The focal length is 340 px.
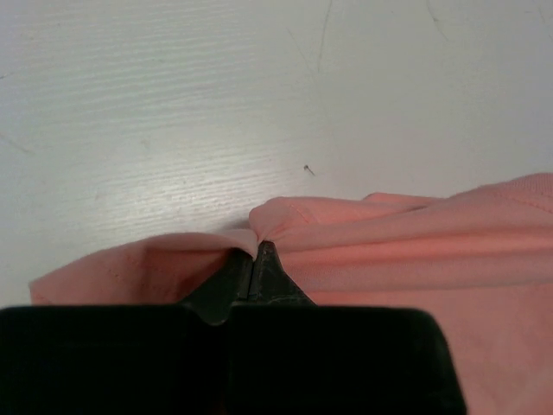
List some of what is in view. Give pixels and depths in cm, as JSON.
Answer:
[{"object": "fabric", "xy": [415, 252], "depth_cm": 19.2}]

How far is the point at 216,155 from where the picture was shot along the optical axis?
0.224 metres

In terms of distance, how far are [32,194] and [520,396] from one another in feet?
1.131

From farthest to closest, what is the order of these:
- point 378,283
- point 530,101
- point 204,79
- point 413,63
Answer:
1. point 530,101
2. point 413,63
3. point 204,79
4. point 378,283

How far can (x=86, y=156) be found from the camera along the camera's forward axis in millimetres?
204

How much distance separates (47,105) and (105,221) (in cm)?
7.8

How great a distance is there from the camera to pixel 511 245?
0.199m

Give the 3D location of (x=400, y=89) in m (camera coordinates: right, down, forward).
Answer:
(0.103, -0.095, 0.265)

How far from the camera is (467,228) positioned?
19.2 centimetres

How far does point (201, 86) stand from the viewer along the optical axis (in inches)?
8.87

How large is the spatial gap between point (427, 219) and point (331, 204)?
5.4 cm

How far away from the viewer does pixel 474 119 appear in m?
0.282

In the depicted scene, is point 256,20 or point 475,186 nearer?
point 256,20

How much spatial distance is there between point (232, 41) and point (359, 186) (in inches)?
5.35

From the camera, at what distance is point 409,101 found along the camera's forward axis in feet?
0.875

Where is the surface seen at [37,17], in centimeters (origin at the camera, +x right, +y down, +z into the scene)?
(-14.1, -11.7, 20.4)

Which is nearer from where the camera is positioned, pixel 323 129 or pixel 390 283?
pixel 390 283

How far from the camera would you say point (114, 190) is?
0.679 ft
